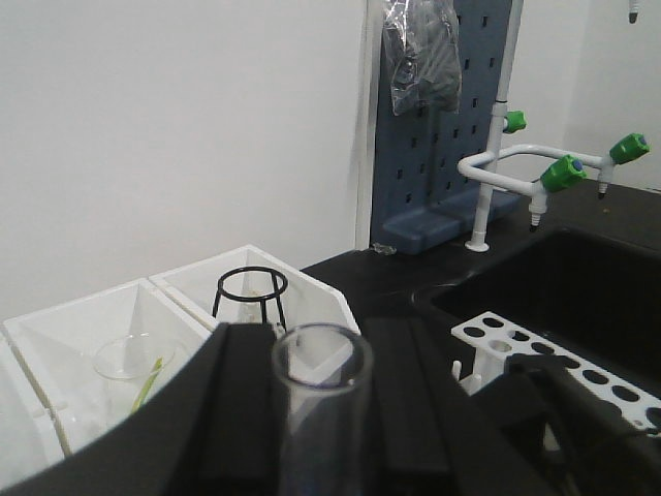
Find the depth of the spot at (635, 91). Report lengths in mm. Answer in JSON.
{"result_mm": 1346}

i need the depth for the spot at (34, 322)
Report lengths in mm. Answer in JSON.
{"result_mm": 561}

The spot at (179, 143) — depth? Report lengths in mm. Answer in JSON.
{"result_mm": 690}

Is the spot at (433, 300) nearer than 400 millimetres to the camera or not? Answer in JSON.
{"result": false}

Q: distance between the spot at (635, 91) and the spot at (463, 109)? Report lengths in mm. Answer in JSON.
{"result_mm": 590}

